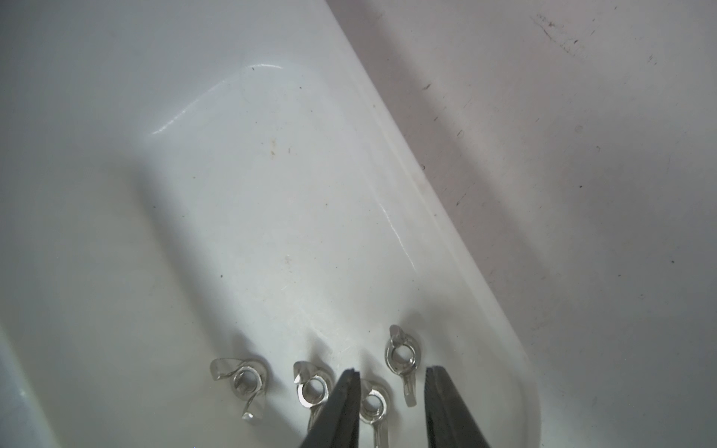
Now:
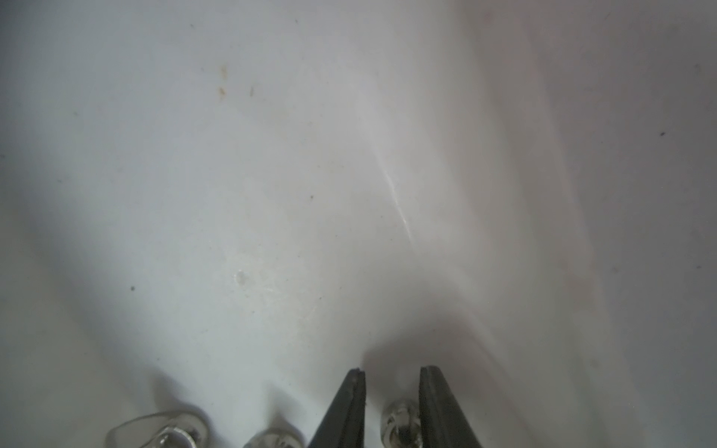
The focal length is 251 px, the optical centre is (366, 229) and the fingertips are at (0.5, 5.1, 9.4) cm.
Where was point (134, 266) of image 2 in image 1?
[222, 261]
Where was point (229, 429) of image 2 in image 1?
[281, 370]
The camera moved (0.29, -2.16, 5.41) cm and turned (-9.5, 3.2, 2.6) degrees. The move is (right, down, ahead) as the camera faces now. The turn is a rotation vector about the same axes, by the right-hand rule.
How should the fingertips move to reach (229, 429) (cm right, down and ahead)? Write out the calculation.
In image 1: (281, 370)
Lens distortion: small
With the camera's turn undone = (281, 370) rotated by (9.5, -3.2, -2.6) degrees = (277, 325)
Parallax in y = 325 - 429 = -104 px
Pixels from centre = 325 - 229 = 96 px
Depth = (focal length · move down - pixels from centre · move ahead) / parallax = (251 · (-2.16) - 96 · 5.41) / (-104) = (-542.16 - 519.36) / (-104) = -1061.52 / (-104) = 10.2 cm
Right of the camera ≈ -5.6 cm
Down from the camera ≈ 7.6 cm
From the fingertips = (right, down, depth) - fingertips = (-5.6, 7.6, 10.2) - (0.5, 5.1, 9.4) = (-6.1, 2.5, 0.8) cm
Between the fingers? no
